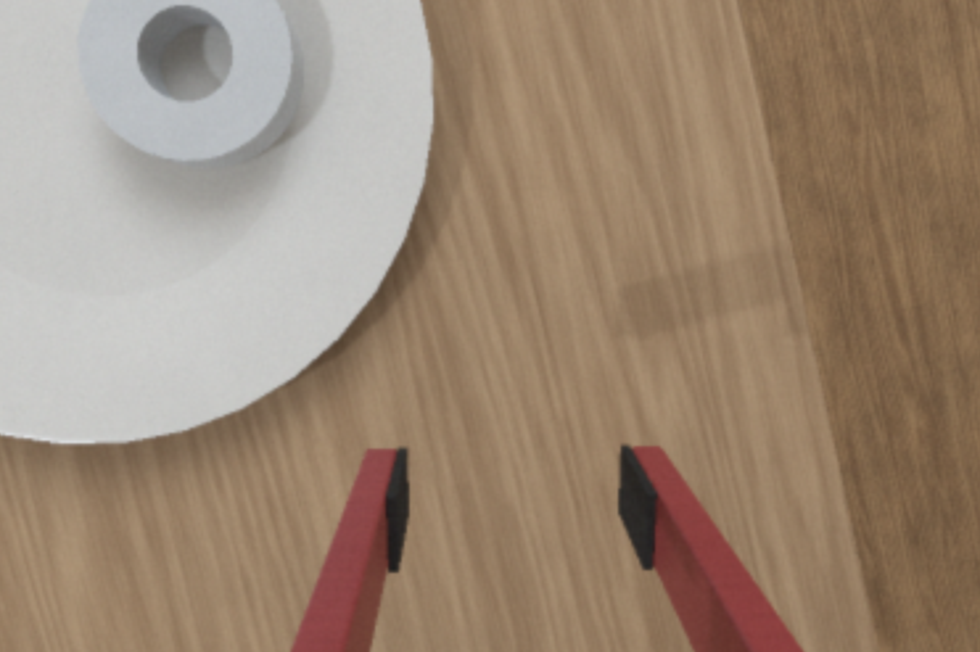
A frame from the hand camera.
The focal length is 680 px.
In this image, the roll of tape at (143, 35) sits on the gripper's left.
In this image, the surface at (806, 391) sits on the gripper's right.
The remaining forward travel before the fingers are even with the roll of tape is 0.091 meters.
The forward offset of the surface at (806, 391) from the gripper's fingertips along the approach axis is 0.101 meters.
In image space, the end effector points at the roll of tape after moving up.
